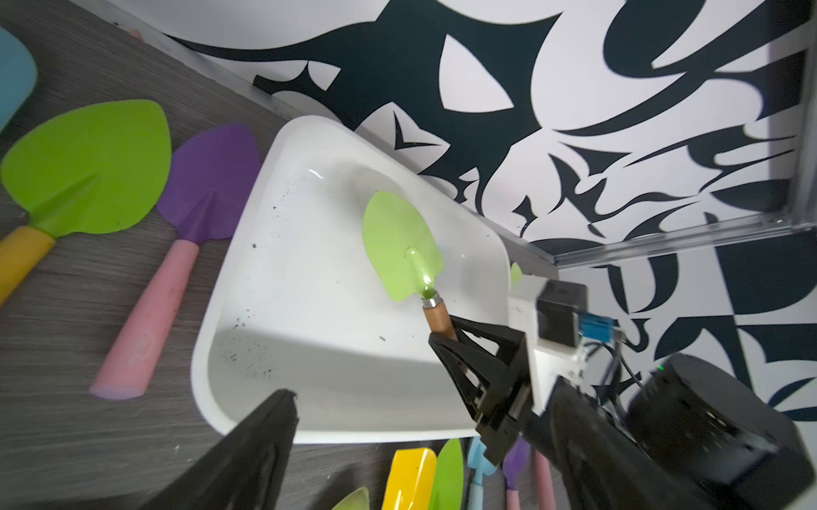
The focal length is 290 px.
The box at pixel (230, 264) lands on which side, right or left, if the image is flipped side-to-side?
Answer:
right
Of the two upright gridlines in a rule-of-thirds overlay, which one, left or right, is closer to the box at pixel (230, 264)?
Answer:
left
